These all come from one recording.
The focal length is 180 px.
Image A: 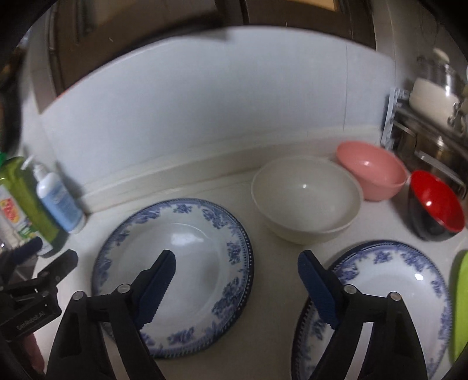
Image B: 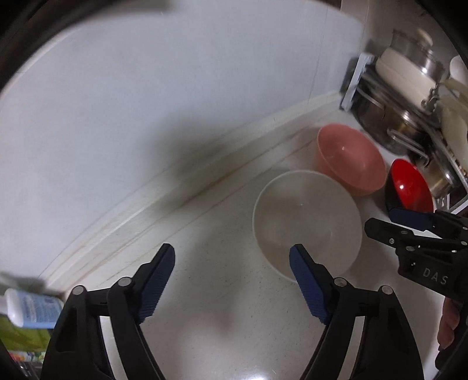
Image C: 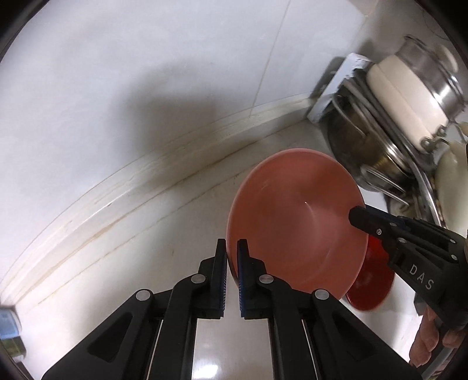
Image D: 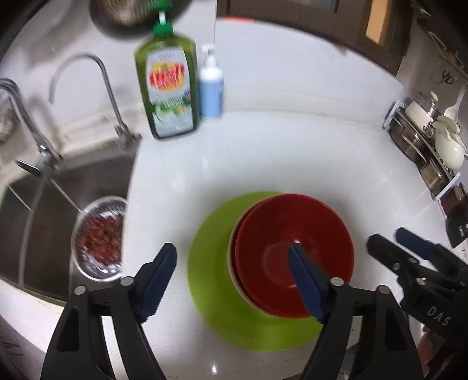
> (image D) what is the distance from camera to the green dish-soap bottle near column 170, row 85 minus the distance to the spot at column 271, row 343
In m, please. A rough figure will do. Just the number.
0.10
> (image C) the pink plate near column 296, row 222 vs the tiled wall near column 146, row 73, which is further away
pink plate
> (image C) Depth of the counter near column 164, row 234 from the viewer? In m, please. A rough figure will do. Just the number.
0.19
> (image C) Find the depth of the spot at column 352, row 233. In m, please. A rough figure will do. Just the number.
0.14
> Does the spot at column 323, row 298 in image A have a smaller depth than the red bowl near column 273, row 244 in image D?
Yes
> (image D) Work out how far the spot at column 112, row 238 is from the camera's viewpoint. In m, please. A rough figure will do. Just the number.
0.36
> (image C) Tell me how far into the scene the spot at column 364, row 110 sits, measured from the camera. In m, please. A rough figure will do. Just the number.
0.18
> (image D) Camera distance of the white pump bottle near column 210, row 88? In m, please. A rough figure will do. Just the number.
0.32
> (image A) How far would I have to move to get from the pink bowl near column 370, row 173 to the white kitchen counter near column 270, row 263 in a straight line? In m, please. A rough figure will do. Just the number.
0.23
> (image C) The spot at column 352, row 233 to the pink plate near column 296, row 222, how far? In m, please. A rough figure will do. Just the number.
0.06
